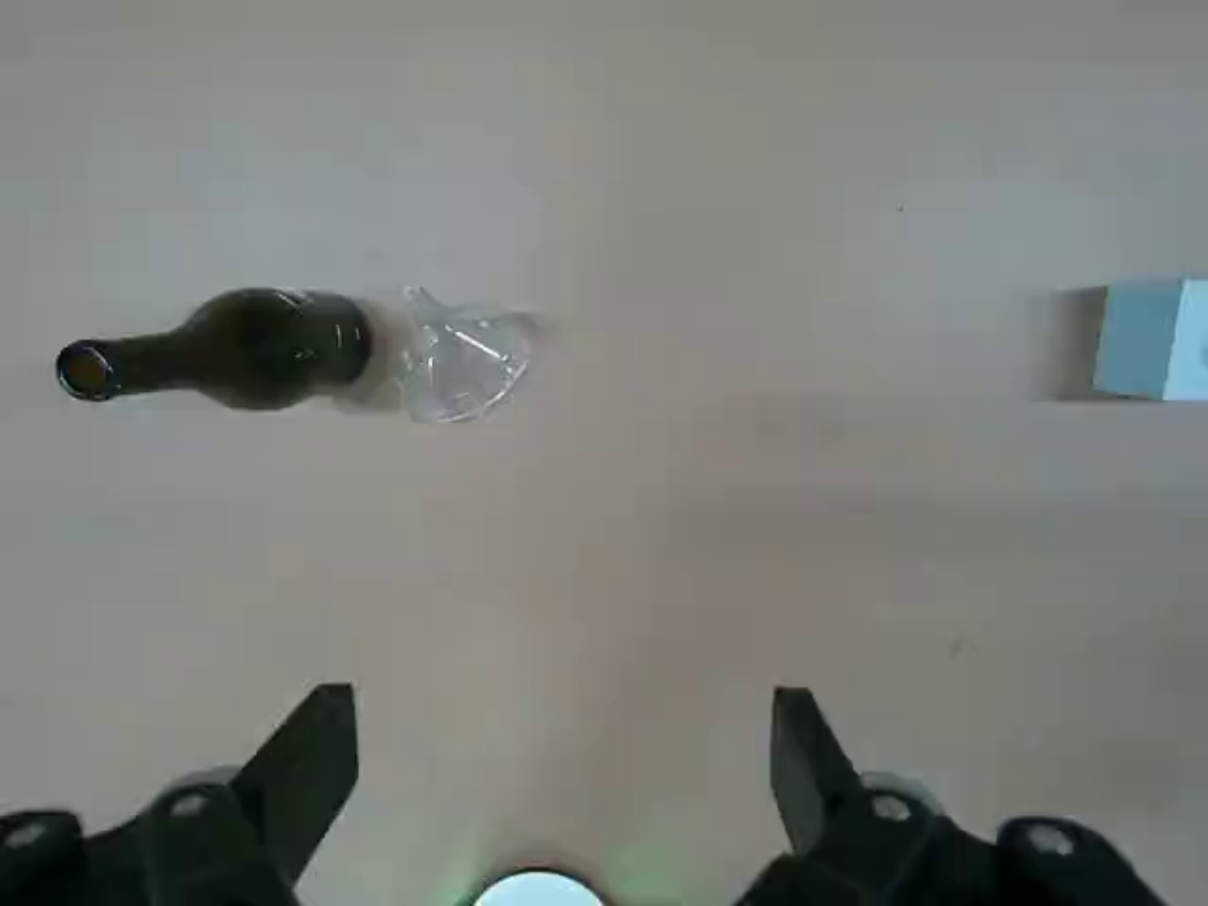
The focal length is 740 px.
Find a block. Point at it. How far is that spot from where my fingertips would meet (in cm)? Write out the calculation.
Where the fingertips would meet: pixel (568, 701), depth: about 15.6 cm
Block: pixel (1152, 357), depth: about 56.7 cm
Ahead = object depth - fingertip depth = 56.7 - 15.6 = 41.1 cm
Right of the fingertips: about 43.4 cm
Down from the fingertips: about -13.3 cm
Straight-line distance = sqrt(ahead^2 + right^2 + down^2) = sqrt(41.1^2 + 43.4^2 + (-13.3)^2) = 61.2 cm
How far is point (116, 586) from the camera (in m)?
0.67
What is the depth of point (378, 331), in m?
0.62
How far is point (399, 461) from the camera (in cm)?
64.6
